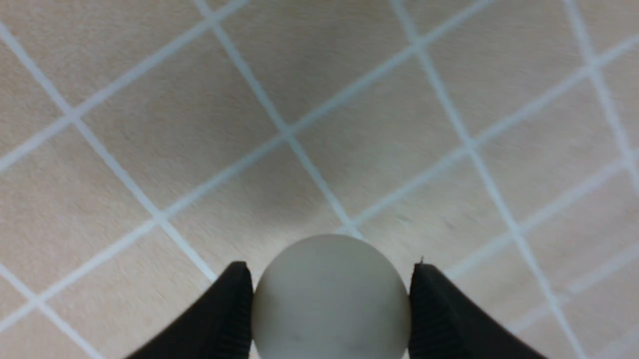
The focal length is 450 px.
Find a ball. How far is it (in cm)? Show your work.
Position in the image: (331, 312)
Edges: (254, 296), (408, 296)
Size in pixels = 408 - 254 = 154 px
True size ≈ 3.7 cm
Distance = focal length * true size / size in pixels = 450 * 3.7 / 154 = 10.8 cm
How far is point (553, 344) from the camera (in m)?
0.182
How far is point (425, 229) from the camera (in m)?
0.158
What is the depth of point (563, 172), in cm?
16.0
